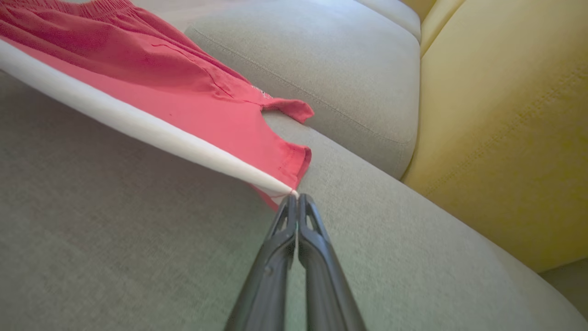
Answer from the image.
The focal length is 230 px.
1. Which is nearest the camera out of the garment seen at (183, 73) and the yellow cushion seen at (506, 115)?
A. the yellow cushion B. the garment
B
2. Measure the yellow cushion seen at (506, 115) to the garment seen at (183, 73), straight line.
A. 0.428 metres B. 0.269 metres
A
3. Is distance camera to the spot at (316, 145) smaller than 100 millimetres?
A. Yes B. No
B
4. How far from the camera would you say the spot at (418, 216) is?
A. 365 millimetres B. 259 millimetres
B
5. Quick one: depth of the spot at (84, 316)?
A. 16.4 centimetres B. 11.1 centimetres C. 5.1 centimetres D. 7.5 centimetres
B
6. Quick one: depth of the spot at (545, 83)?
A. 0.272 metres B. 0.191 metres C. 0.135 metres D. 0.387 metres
A
